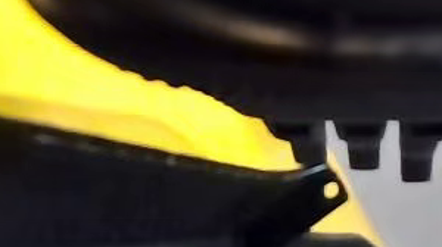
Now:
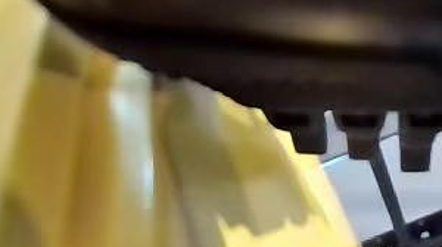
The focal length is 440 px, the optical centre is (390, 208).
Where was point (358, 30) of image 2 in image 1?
moved
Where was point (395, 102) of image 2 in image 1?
on the gripper
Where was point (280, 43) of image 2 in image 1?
on the gripper
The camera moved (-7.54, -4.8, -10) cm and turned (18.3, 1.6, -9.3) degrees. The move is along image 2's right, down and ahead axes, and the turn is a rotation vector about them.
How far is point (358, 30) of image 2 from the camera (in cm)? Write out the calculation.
Match in image 1: it moved, so can't triangulate
Estimated depth: about 5.1 cm
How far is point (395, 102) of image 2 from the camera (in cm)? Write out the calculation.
Match in image 1: it moves with the camera, so can't triangulate
Estimated depth: about 6.5 cm
